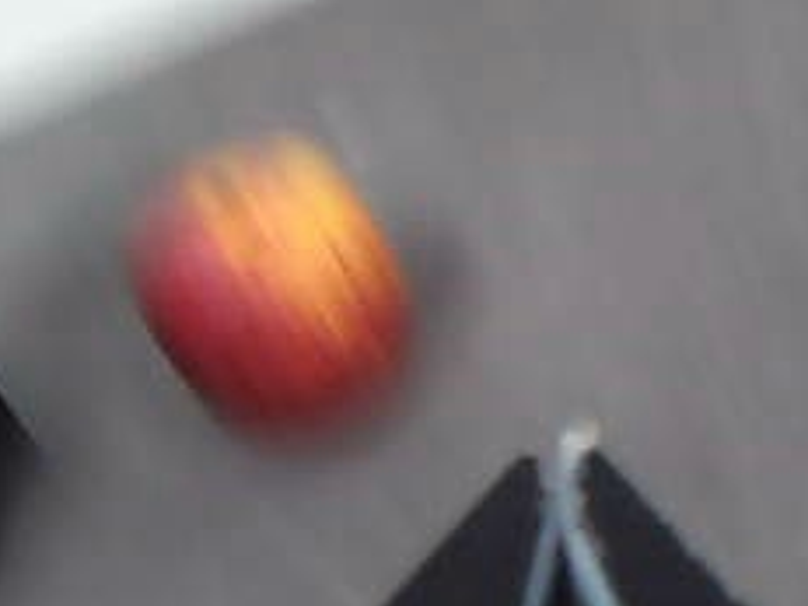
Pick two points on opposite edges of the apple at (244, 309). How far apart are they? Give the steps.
Actual span ~ 7.0 cm
Edge pixels: (169, 360), (376, 222)
Span in pixels = sqrt((376 - 169)**2 + (360 - 222)**2) = 249 px
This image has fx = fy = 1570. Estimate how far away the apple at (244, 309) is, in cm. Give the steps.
Distance = focal length * actual span / span in pixels = 1570 * 7.0 / 249 = 44.1 cm
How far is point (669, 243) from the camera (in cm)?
48.3
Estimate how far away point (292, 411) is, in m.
0.45
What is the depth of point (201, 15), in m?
0.79
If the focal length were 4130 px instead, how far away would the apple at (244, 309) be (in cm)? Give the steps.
Distance = focal length * actual span / span in pixels = 4130 * 7.0 / 249 = 116.1 cm
